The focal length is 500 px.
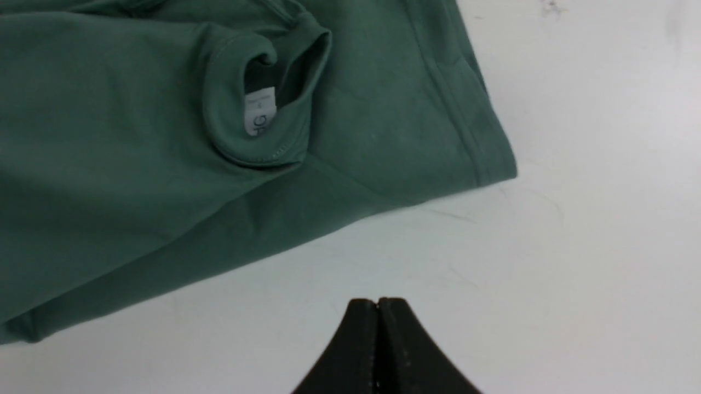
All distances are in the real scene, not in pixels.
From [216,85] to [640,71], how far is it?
0.235 metres

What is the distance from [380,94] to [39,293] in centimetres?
22.6

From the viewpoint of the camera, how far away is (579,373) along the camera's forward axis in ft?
0.924

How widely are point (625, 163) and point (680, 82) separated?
0.174 ft

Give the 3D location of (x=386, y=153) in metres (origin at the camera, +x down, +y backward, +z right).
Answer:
(-0.029, -0.269, 0.014)

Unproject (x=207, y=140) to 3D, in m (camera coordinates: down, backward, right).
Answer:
(-0.036, -0.272, -0.084)

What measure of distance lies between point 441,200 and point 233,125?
0.126 metres

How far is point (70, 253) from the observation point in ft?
0.919

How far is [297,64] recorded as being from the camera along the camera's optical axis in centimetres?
28.2

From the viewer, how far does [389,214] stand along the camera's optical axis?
0.298 m

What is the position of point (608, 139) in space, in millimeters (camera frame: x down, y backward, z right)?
(-37, -281, 139)

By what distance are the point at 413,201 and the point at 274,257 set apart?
3.85 inches

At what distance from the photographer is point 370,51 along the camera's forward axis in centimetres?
27.5

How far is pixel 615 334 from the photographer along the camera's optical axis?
0.918 ft

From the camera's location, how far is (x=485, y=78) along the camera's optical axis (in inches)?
11.37

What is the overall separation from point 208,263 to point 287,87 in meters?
0.114

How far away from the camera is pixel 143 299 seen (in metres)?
0.311

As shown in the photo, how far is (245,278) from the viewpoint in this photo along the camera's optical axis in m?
0.317
